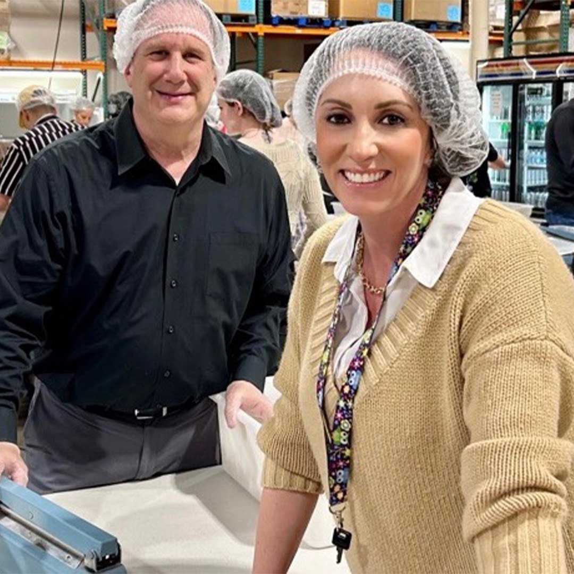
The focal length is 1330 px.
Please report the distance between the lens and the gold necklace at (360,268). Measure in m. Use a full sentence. From the viewpoint of this photo, the gold necklace at (360,268) is 1.86 metres away.
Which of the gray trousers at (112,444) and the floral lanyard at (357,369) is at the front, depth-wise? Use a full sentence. Looking at the gray trousers at (112,444) and the floral lanyard at (357,369), what sits nearer the lens is the floral lanyard.
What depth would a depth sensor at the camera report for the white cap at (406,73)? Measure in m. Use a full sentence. In camera coordinates, the white cap at (406,73) has a depth of 1.75 metres.
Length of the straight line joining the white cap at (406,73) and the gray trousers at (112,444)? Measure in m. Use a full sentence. The actual distance between the white cap at (406,73) and the gray trousers at (112,444) is close to 1.08 metres.
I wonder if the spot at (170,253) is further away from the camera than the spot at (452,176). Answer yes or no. Yes
